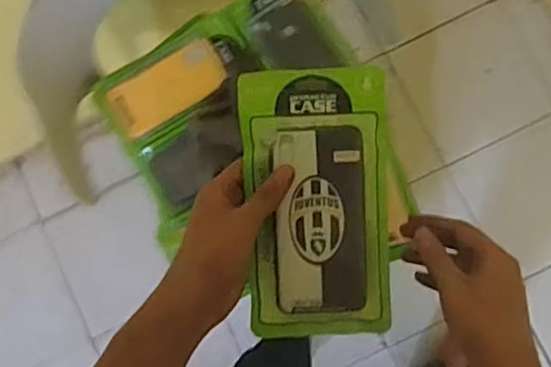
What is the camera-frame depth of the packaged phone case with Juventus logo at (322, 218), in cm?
48.5
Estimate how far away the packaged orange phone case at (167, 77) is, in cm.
86.2
